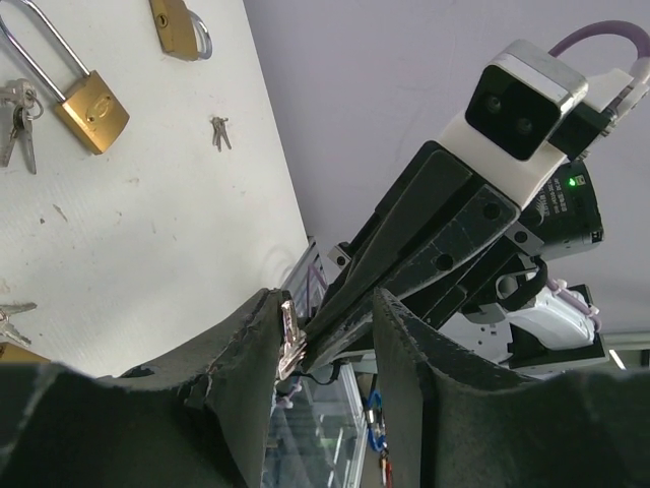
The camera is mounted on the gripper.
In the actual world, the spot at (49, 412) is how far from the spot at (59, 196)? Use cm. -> 31.8
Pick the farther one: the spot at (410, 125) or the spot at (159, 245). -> spot at (410, 125)
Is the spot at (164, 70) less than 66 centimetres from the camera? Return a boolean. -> true
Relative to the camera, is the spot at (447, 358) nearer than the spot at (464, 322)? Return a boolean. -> true
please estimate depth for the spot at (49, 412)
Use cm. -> 3.2
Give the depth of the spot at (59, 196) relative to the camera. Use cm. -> 29.3
